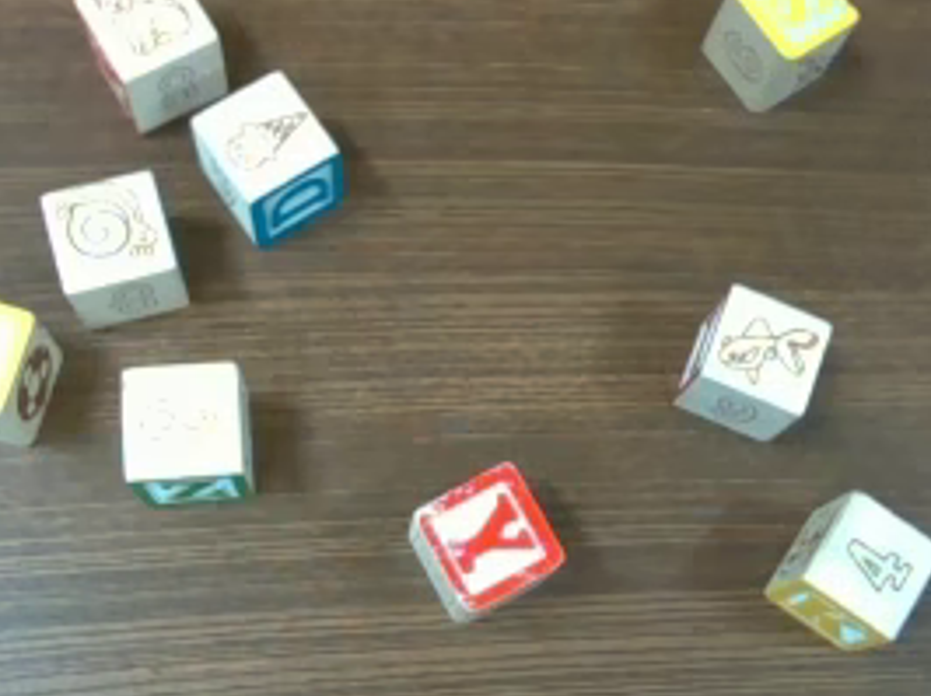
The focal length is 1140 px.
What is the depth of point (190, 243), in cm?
33.4
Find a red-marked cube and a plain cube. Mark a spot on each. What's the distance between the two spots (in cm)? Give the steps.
Red-marked cube: at (481, 533), depth ~ 29.1 cm
Plain cube: at (271, 159), depth ~ 30.9 cm
Difference across the image ~ 11.6 cm
Depth difference = 30.9 - 29.1 = 1.8 cm
Total distance = sqrt(difference across the image**2 + depth difference**2) = sqrt(11.6**2 + 1.8**2) = 11.7 cm
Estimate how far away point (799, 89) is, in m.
0.36
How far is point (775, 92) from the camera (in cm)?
35.3
